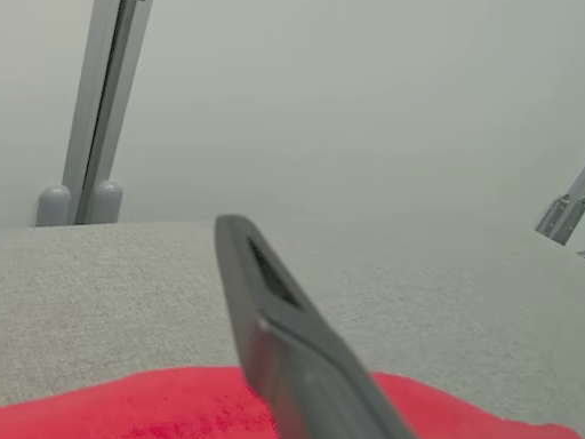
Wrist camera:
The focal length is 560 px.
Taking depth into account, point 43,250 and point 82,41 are 318 millimeters apart.
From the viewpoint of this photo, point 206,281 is 367 millimeters away.
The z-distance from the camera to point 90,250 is 356 millimeters.
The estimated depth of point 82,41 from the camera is 564 millimeters.
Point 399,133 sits 949 millimeters from the camera.
